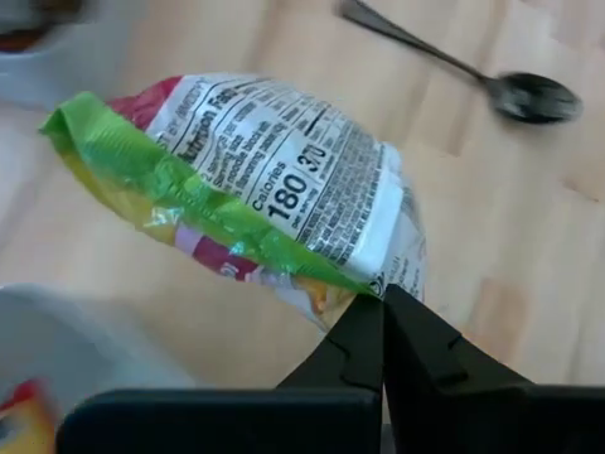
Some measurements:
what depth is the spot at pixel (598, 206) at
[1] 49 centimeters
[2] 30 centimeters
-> [2] 30 centimeters
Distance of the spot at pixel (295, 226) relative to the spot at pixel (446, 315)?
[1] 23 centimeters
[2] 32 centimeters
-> [1] 23 centimeters
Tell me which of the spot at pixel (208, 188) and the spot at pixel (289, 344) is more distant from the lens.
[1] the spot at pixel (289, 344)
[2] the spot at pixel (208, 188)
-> [1] the spot at pixel (289, 344)
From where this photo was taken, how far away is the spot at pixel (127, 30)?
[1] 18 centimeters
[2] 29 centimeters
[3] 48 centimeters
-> [2] 29 centimeters
